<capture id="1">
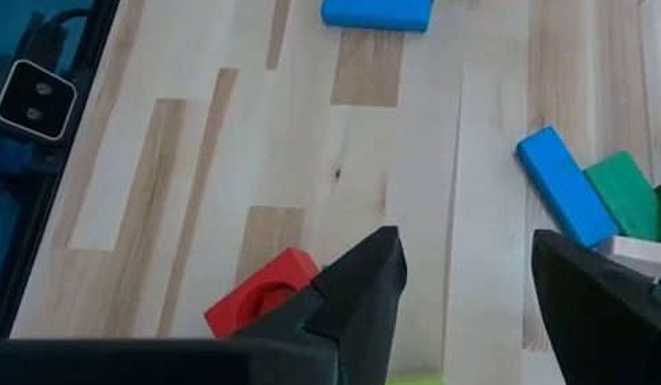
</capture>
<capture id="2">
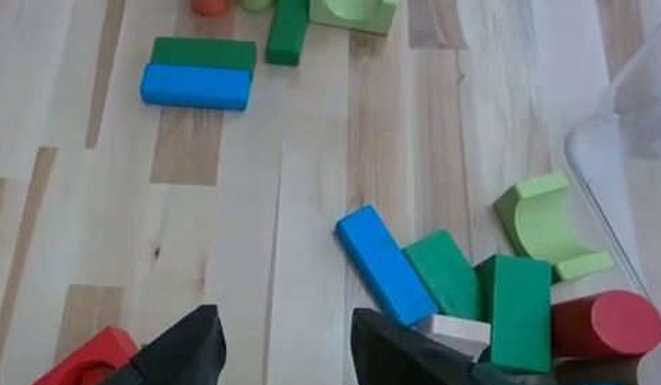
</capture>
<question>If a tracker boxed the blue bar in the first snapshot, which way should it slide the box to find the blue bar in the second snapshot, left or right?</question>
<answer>Left.</answer>
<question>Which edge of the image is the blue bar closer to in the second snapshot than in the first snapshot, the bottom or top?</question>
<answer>Bottom.</answer>
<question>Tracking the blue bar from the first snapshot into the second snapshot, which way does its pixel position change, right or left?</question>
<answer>Left.</answer>
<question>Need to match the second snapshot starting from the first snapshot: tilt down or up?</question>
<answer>Up.</answer>
